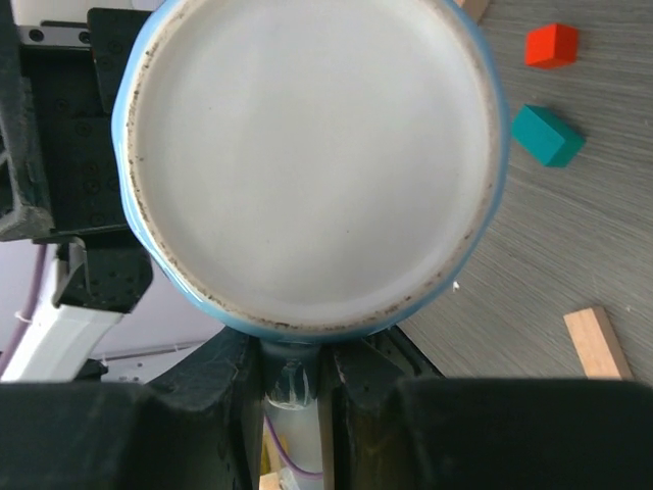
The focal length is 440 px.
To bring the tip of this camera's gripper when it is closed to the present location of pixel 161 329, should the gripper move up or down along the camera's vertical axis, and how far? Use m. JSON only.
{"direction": "down", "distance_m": 0.141}

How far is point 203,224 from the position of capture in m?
0.083

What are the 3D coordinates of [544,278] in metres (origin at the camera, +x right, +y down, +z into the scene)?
(0.182, 0.028, 0.379)

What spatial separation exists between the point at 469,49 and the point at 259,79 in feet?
0.124

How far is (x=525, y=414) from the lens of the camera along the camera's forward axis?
0.034 metres

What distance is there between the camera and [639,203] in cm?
31.4

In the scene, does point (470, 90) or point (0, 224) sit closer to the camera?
point (470, 90)

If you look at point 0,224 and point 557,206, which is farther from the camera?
point 557,206

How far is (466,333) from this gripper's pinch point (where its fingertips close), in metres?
0.352

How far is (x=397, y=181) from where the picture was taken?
3.30 inches

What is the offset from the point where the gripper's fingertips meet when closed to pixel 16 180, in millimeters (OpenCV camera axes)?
(-108, -45, 15)

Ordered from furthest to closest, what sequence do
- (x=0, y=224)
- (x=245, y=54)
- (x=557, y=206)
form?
1. (x=557, y=206)
2. (x=0, y=224)
3. (x=245, y=54)

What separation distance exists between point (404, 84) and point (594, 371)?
0.332 m

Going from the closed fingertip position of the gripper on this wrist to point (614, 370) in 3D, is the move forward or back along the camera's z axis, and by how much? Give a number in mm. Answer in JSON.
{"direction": "forward", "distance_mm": 169}

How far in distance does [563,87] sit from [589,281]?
153 millimetres

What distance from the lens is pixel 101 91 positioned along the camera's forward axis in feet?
0.633

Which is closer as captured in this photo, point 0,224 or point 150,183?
point 150,183

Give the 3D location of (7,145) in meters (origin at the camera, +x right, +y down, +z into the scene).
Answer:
(-0.122, -0.038, 0.161)

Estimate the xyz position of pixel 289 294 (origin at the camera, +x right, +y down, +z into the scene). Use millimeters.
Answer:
(-7, 10, 87)

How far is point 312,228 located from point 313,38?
3.4 cm

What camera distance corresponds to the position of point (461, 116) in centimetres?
8.2

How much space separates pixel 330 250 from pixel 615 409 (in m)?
0.058

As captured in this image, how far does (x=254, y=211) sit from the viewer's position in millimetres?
83

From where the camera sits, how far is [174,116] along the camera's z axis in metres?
0.079

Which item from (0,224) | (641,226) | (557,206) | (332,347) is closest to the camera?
(332,347)

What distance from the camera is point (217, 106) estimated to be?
0.079m

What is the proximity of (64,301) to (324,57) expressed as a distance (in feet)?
1.024
